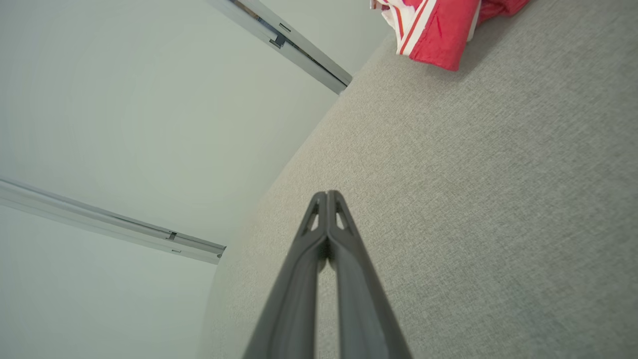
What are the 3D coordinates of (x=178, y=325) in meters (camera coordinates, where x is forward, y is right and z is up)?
(0.901, -0.527, -0.555)

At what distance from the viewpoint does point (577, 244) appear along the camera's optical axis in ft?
0.406

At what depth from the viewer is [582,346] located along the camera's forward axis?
11.2 cm

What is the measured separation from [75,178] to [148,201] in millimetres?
256

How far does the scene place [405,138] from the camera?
0.244m

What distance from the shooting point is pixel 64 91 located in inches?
27.03

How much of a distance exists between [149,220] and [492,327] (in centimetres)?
126.3

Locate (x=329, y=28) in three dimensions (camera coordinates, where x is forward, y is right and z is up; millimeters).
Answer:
(687, 31, 424)

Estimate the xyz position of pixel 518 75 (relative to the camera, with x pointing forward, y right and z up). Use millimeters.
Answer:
(177, 149, 77)

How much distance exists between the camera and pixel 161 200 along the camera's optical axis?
1005 mm

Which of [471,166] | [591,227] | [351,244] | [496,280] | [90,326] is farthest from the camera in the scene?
[90,326]

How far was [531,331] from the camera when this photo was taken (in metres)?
0.129

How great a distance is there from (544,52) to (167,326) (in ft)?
3.934

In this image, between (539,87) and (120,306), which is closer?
(539,87)

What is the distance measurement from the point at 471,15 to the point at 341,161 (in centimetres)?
19.9

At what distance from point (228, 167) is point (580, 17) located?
954mm

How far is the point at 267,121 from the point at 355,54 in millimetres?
354

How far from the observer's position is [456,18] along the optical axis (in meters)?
0.190

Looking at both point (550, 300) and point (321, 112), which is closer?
point (550, 300)

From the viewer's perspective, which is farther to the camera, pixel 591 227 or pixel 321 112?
pixel 321 112

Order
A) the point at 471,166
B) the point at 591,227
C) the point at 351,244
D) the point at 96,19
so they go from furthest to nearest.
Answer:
the point at 96,19 → the point at 471,166 → the point at 591,227 → the point at 351,244

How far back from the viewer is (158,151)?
0.859 meters

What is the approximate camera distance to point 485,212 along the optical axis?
0.163 metres
